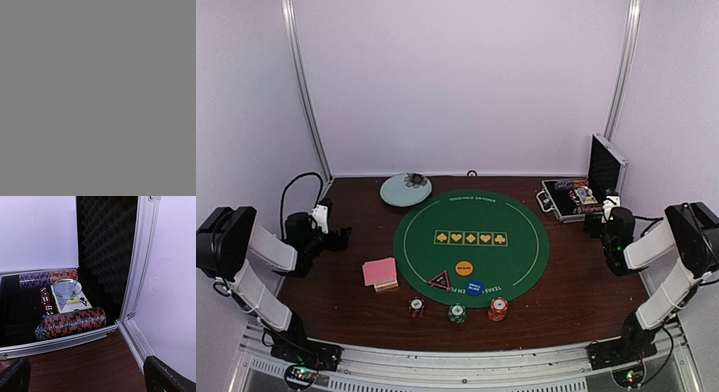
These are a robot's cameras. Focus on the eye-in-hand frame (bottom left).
the deck at (71, 303) depth (from camera): 11 in.
the silver-and-black case at (55, 345) forward offset from the jaw tips along the gripper's pointing direction: 3 in.
the deck at (71, 303) side-to-side offset relative to the gripper: Left 1 in.
